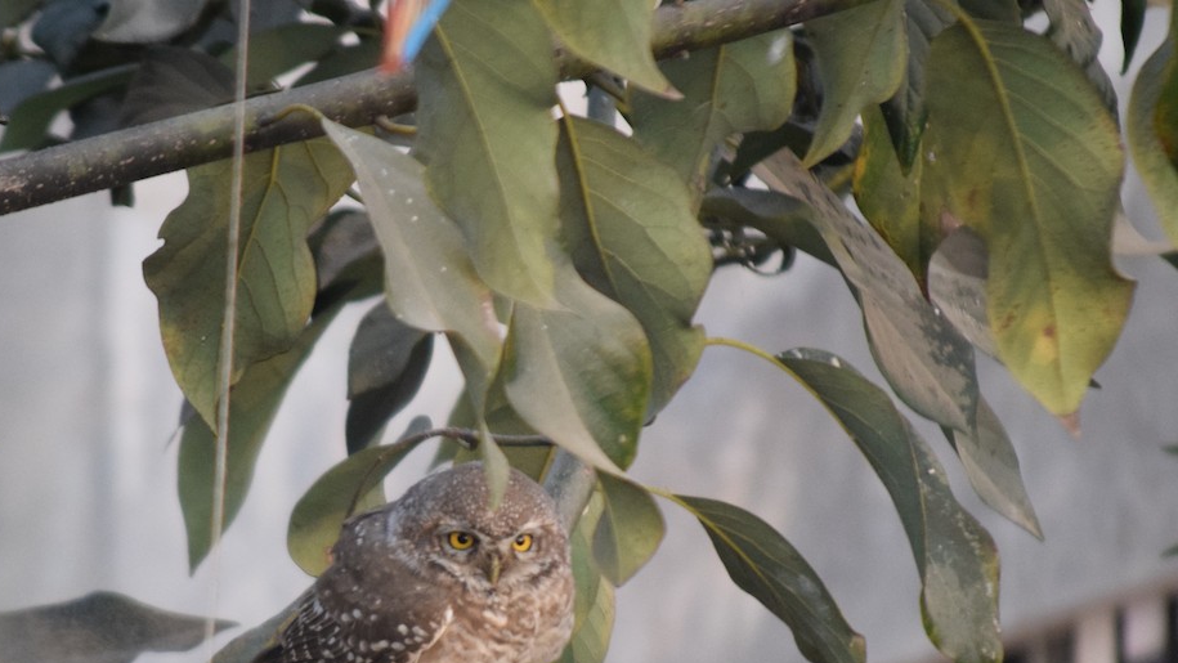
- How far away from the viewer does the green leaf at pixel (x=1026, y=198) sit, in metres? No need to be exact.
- 1.02 m
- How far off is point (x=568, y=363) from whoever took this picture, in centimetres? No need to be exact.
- 89 cm
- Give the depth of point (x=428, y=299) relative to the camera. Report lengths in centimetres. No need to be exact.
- 85 cm
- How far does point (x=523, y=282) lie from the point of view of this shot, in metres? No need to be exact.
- 0.87 m
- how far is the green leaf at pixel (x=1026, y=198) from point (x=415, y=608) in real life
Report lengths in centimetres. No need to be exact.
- 53 cm
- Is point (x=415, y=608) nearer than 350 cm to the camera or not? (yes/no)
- yes
